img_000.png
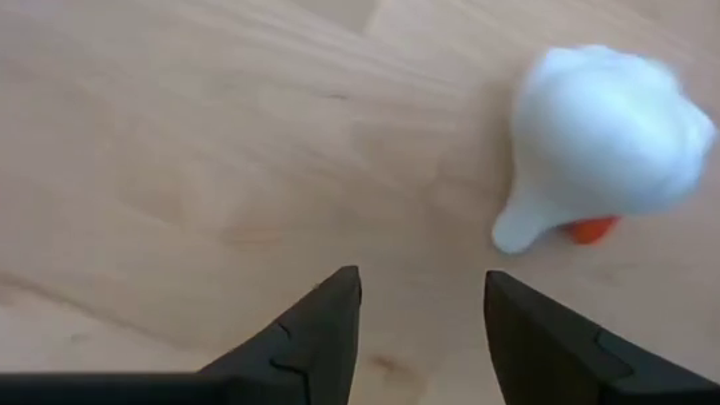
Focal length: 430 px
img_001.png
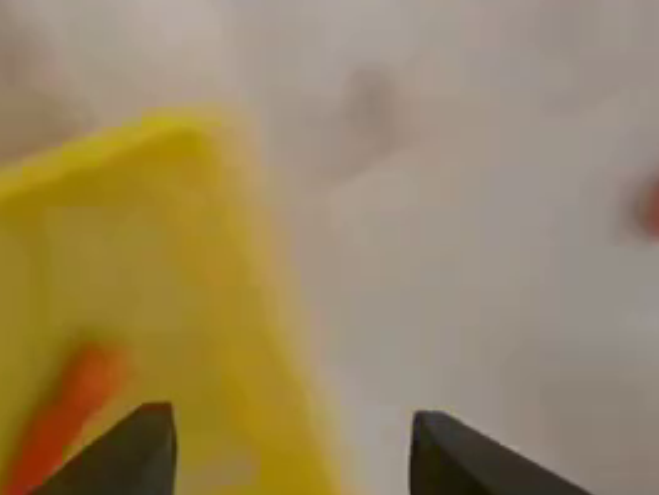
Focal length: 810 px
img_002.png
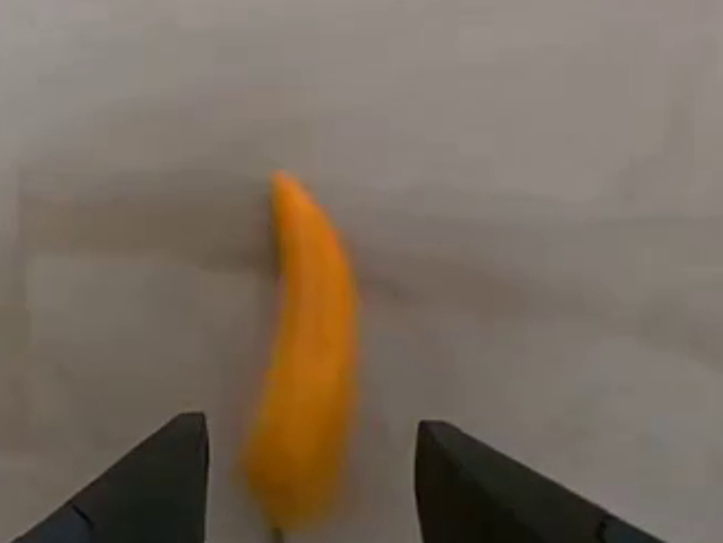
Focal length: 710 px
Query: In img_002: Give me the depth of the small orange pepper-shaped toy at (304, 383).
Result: It's 109 mm away.
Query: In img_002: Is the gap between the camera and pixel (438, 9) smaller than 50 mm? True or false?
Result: False.
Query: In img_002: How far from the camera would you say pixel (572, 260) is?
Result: Somewhere near 127 mm.
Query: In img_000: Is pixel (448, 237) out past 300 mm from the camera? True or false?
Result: False.
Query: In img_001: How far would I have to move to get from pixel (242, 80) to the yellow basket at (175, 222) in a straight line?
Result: Close to 39 mm.
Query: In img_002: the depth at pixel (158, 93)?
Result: It's 108 mm away.
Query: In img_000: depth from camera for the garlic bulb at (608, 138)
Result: 105 mm.
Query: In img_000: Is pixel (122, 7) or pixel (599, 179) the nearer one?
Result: Pixel (599, 179) sits closer.
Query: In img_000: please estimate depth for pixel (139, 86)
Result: Around 165 mm.
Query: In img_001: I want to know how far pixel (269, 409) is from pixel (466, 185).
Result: Somewhere around 84 mm.
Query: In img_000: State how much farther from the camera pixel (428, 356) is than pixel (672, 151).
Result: Around 74 mm deeper.
